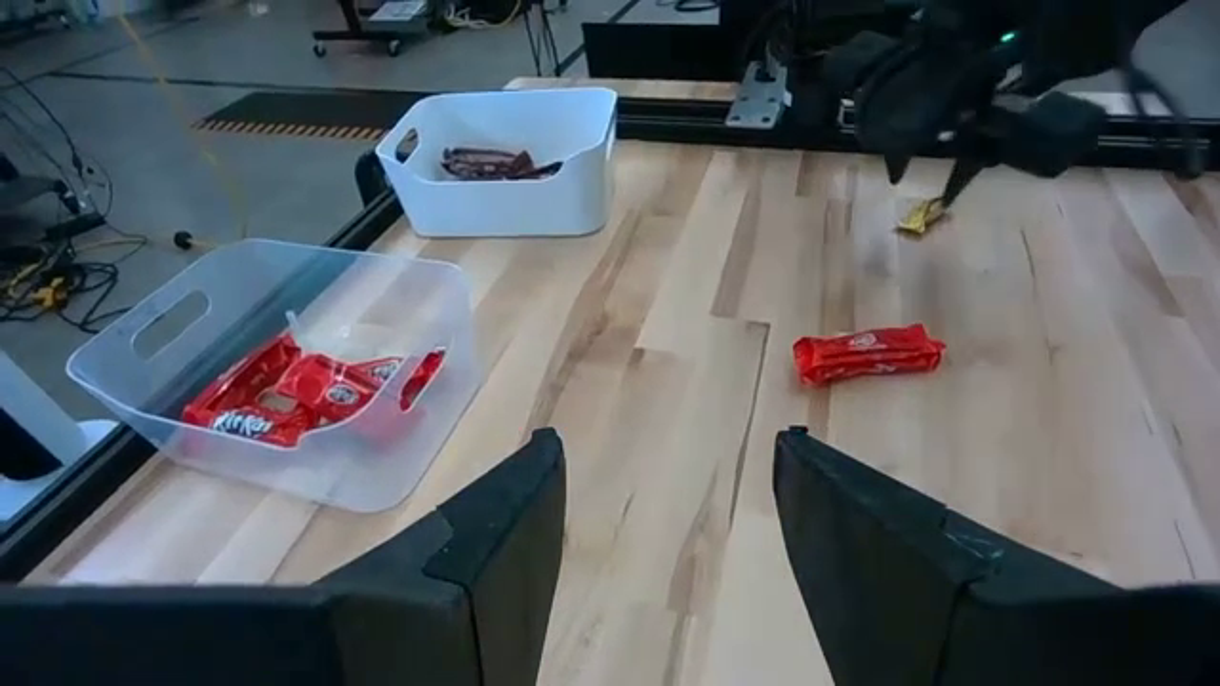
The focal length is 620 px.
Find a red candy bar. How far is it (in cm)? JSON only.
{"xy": [883, 351], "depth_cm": 38.6}
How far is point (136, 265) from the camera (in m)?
2.28
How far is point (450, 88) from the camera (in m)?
3.37
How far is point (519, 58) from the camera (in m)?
3.61
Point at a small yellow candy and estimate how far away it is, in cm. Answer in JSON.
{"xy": [925, 212], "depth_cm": 51.1}
